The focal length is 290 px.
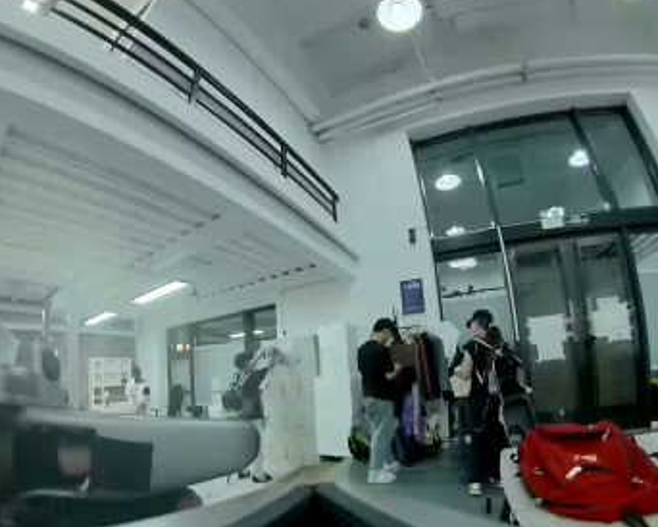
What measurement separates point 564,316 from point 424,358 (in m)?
1.87

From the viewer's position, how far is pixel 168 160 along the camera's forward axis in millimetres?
1744

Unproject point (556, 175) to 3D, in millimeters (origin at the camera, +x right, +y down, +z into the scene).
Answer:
(2972, -1308, 3418)

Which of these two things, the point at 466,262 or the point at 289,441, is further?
the point at 466,262

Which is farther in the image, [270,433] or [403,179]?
[403,179]

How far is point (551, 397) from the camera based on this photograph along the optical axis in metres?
2.69

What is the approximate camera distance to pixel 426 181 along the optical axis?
4192mm

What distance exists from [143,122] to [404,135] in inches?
139.14

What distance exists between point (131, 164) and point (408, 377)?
9.580 ft

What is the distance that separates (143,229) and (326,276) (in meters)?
2.31

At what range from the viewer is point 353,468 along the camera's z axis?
246.7 cm

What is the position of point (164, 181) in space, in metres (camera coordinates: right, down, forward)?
(-1.127, -0.618, 1.912)

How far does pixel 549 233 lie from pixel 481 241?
2.821 ft

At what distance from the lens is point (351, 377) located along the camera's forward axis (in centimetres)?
314.1

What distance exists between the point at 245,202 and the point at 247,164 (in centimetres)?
30.8

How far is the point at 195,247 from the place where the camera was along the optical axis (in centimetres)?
274.3

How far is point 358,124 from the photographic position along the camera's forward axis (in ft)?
14.06

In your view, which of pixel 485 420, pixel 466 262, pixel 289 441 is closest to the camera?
pixel 485 420

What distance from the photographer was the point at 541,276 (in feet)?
10.45

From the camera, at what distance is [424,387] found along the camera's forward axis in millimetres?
2678

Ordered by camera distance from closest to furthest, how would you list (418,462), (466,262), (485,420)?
(485,420), (418,462), (466,262)

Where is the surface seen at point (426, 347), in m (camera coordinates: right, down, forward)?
(1.049, 0.857, 2.935)

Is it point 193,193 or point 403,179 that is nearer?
point 193,193
